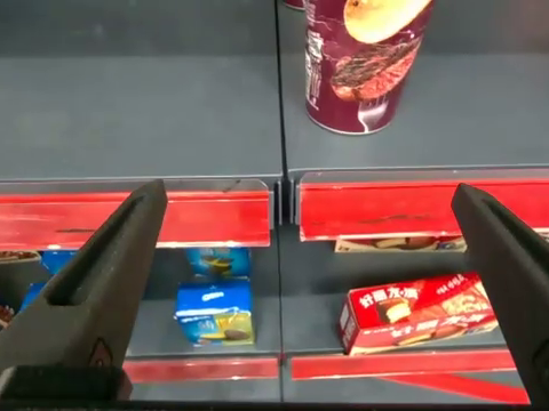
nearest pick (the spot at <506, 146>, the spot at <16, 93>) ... the spot at <506, 146>
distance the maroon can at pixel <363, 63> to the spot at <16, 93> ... 26.0 cm
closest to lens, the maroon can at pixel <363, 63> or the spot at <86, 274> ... the spot at <86, 274>
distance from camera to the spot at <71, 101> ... 28.2 cm
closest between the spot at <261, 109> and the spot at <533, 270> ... the spot at <533, 270>
